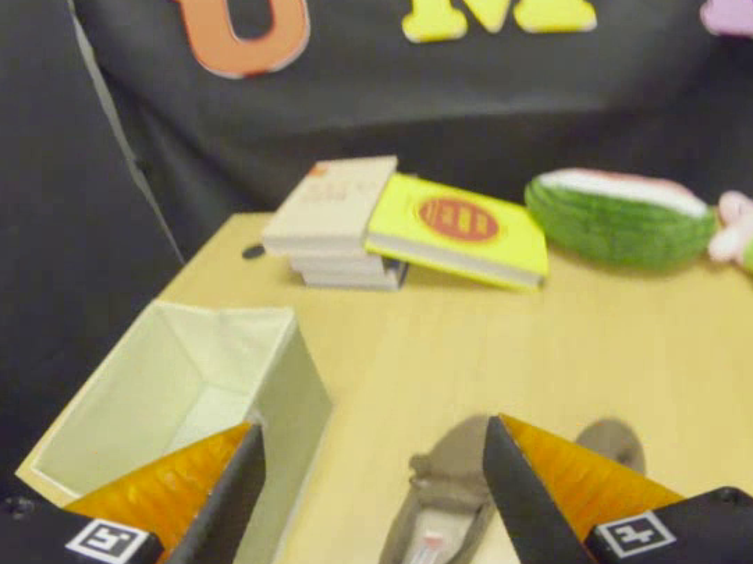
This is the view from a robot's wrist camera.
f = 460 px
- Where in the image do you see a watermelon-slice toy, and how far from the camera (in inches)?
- x=618, y=217, 21.8 in
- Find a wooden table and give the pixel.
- x=646, y=348
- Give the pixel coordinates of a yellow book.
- x=460, y=230
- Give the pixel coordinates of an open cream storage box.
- x=188, y=389
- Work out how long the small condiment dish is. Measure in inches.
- Not in frame
